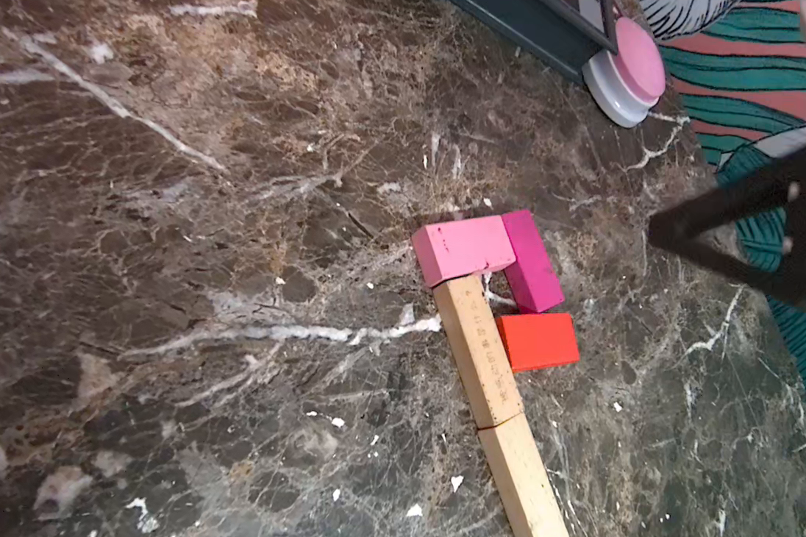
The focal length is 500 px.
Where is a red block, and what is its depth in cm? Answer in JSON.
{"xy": [541, 343], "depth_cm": 29.0}
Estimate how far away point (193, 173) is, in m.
0.213
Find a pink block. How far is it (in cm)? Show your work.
Pixel: (532, 276)
Endpoints: (509, 212), (543, 310)
Size in pixels = sqrt((543 - 509)**2 + (310 - 212)**2) = 104 px
Physical size ~ 6.0 cm
Distance from the camera = focal length * physical size / size in pixels = 500 * 6.0 / 104 = 28.8 cm
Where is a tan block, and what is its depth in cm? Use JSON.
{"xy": [512, 453], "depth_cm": 25.8}
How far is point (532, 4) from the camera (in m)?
0.358
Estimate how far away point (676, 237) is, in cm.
25.3
